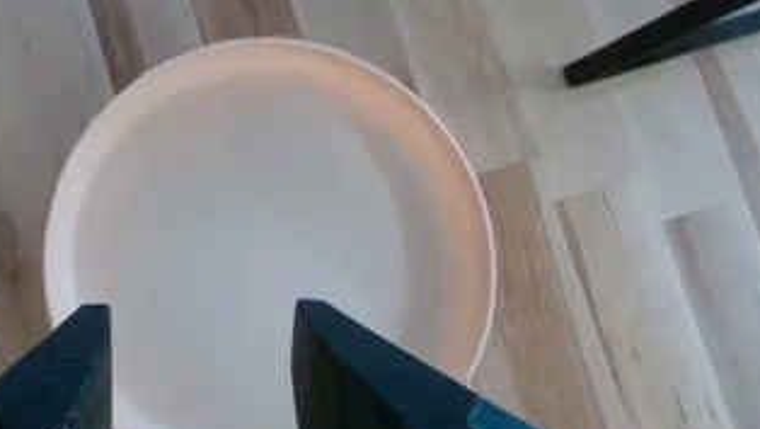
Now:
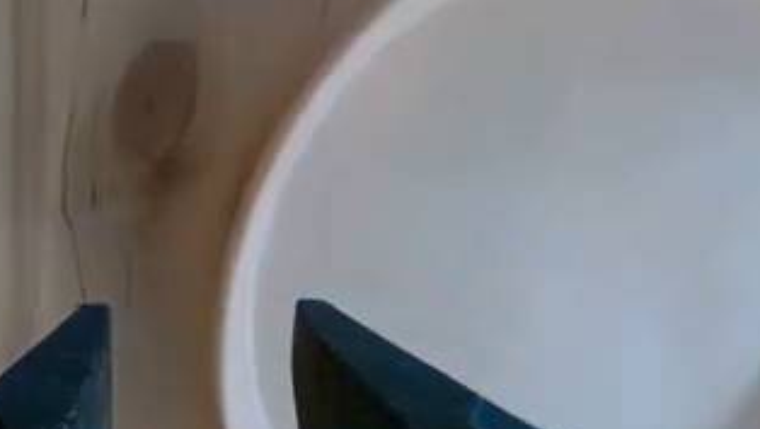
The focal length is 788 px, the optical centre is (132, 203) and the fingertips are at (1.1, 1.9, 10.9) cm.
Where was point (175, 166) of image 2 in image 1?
[18, 271]
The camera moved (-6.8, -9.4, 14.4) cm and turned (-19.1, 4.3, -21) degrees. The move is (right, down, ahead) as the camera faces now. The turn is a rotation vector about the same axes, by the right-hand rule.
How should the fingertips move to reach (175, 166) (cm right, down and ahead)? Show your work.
Same point in image 1: (18, 271)
Lens distortion: small
Corrected for the turn = (18, 271) rotated by (19.1, -4.3, 21) degrees = (-16, -51)
Disparity in y = -51 - 166 = -217 px
Pixels from centre = -51 - 203 = -254 px
Depth = (focal length · move down - pixels from centre · move ahead) / disparity = (788 · (-9.4) - (-254) · 14.4) / (-217) = (-7407.2 - (-3657.6)) / (-217) = -3749.6 / (-217) = 17.3 cm
Right of the camera = (x - centre x) · depth / focal length = (175 - 132) · 17.3 / 788 = 0.9 cm
Down from the camera = (y - centre y) · depth / focal length = (166 - 203) · 17.3 / 788 = -0.8 cm
Offset = (right, down, depth) - fingertips = (0.9, -0.8, 17.3) - (1.1, 1.9, 10.9) = (-0.2, -2.7, 6.4) cm
Between the fingers? no
